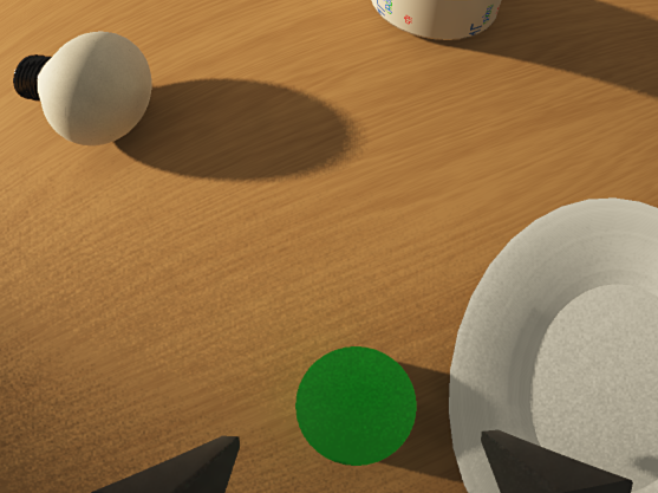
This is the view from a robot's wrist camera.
Aligning the claw with the bulb at <89, 86> in the gripper frame takes 0.12 meters left and 0.13 meters up.
The sideways and vertical offset from the gripper's axis to the plate at <614, 367> is 0.11 meters right and 0.01 meters up.
Straight-line range from the fingertips to the spot at pixel <245, 413>: 0.06 meters.
Along where the gripper points, the separation between its tips and the bulb at <89, 86> is 0.04 meters.
To bring the fingertips to the spot at pixel <471, 253>, the gripper must move 0.05 meters right, 0.05 meters up and 0.06 meters forward.
